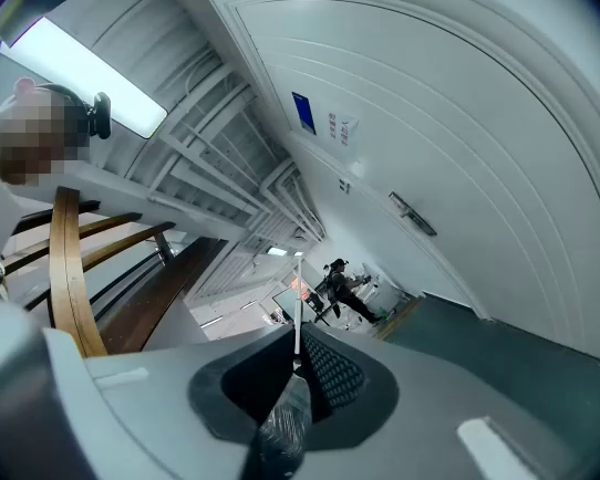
The distance from the camera to the spot at pixel (389, 289) is 2737 mm.
The spot at pixel (317, 122) appears at a camera distance of 818 mm.
Measured from the camera, the spot at pixel (300, 120) is 915 mm away.
The straight-line distance between the spot at pixel (231, 183) and the spot at pixel (401, 228) is 1453 mm.
